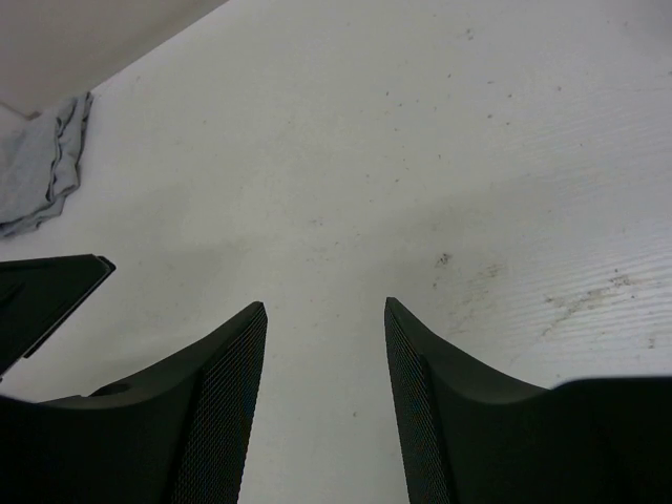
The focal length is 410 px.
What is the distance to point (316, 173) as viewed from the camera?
1.174 ft

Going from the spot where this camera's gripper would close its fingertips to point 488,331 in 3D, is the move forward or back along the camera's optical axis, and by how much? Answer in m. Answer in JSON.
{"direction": "forward", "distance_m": 0.095}

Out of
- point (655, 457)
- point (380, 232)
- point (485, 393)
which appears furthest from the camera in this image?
point (380, 232)

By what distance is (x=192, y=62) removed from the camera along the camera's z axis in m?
0.540

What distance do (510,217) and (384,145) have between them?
0.391 feet

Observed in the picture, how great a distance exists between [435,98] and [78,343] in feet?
1.464

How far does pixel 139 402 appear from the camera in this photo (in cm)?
6.4

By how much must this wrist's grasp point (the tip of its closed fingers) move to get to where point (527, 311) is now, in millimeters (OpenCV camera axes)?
(114, 13, 88)

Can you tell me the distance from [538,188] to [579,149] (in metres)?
0.033

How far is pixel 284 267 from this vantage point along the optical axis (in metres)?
0.340

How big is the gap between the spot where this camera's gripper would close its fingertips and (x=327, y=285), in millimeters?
164

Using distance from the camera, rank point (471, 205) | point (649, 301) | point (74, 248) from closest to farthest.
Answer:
1. point (649, 301)
2. point (471, 205)
3. point (74, 248)

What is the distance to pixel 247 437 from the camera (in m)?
0.123

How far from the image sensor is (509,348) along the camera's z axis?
235 mm

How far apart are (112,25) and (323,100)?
440 millimetres

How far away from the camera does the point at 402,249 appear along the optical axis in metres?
0.291

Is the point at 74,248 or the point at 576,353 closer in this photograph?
the point at 576,353

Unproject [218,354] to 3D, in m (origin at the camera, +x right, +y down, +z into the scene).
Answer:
(-0.028, 0.023, 0.098)

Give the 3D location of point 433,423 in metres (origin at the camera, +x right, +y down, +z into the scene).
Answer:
(0.018, 0.032, 0.079)

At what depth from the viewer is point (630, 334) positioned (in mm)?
209

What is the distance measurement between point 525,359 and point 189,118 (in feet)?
1.474

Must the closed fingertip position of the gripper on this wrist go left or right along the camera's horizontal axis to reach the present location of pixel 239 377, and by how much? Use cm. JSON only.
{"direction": "left", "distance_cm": 2.2}

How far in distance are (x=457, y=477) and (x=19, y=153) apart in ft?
2.802

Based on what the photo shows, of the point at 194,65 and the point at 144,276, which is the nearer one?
the point at 144,276

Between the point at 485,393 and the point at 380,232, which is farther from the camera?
the point at 380,232

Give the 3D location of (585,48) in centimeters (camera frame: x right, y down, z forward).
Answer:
(16.5, -13.8, 27.2)

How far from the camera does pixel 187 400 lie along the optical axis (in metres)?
0.077
